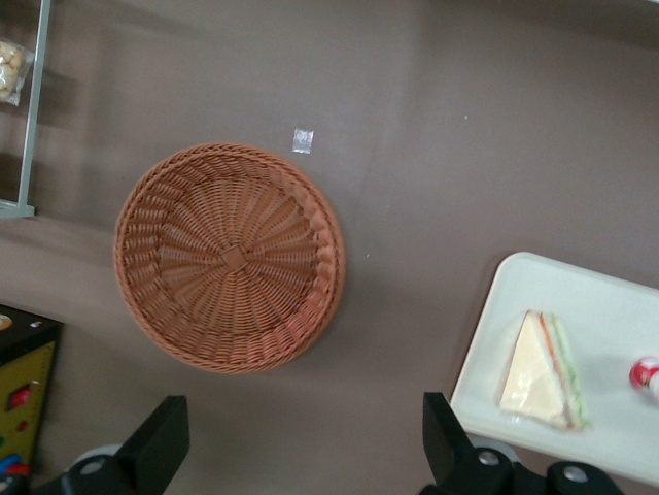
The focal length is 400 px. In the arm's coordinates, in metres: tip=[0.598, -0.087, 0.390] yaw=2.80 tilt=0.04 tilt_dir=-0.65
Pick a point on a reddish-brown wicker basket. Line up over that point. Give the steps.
Reddish-brown wicker basket: pixel (154, 207)
Going straight down, the gripper lands at: (332, 254)
Error right in the picture ≈ -0.231 m
Error up in the picture ≈ 0.059 m
Picture right, in the arm's axes = (cos(yaw), sin(yaw)) = (cos(2.80), sin(2.80)) = (-0.942, 0.335)
Picture up, in the arm's axes = (-sin(yaw), cos(yaw)) = (-0.335, -0.942)
Move = error right · picture right + error up · picture up = -0.231 · (-0.942, 0.335) + 0.059 · (-0.335, -0.942) = (0.198, -0.133) m
New position = tip + move = (0.598, -0.087) + (0.198, -0.133) = (0.796, -0.220) m
Length of the move = √(0.198² + (-0.133)²) = 0.239 m
Lined up to begin with (within 0.02 m)? 0.239 ≥ 0.02, so no
